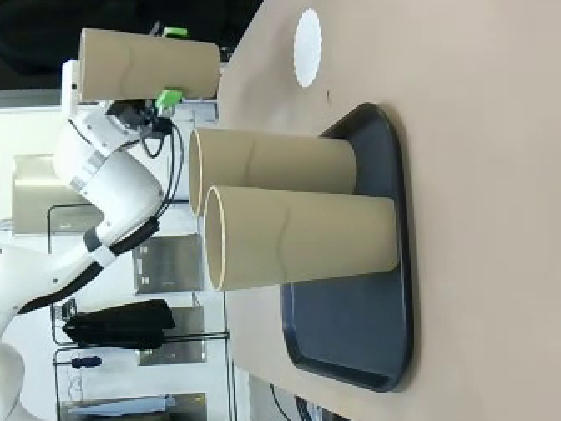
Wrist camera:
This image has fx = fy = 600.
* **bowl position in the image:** no bowl in view
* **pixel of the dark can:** no dark can in this image
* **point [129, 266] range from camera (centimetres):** 420
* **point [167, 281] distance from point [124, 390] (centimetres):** 84
